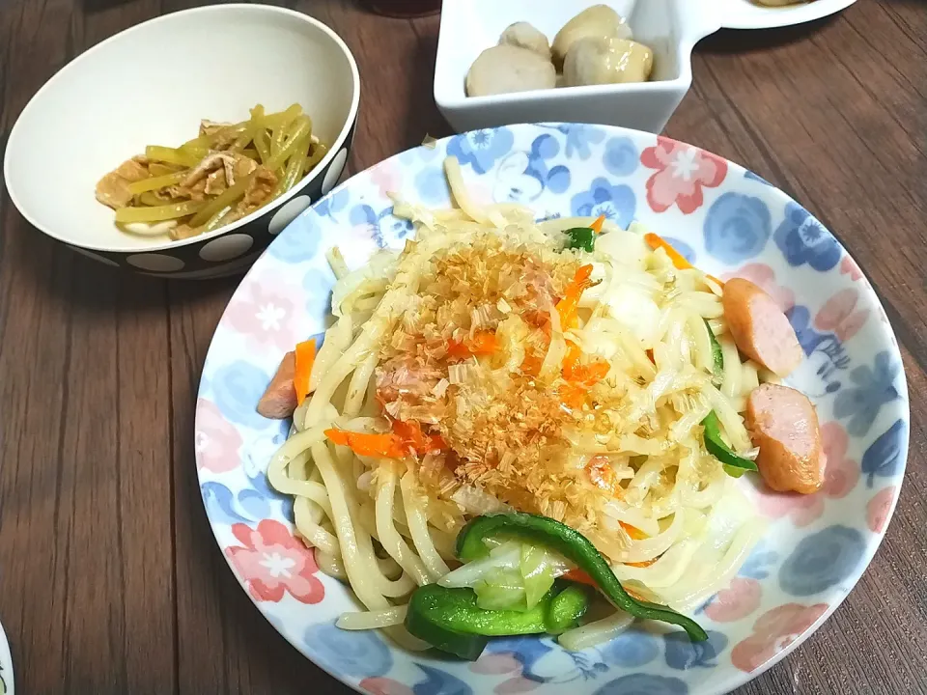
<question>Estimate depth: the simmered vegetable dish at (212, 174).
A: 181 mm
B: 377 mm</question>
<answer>B</answer>
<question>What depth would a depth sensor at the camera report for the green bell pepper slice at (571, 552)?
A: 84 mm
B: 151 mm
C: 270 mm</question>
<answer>C</answer>
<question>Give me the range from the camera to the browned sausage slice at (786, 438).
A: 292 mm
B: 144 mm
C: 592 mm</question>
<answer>A</answer>
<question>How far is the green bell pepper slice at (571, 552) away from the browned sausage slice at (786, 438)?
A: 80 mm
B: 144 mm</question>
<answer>A</answer>
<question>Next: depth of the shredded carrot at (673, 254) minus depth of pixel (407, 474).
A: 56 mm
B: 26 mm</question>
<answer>A</answer>
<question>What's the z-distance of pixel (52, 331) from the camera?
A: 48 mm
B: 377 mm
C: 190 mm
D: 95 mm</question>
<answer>B</answer>
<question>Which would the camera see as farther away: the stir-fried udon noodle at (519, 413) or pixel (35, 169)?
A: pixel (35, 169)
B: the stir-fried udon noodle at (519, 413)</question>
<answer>A</answer>
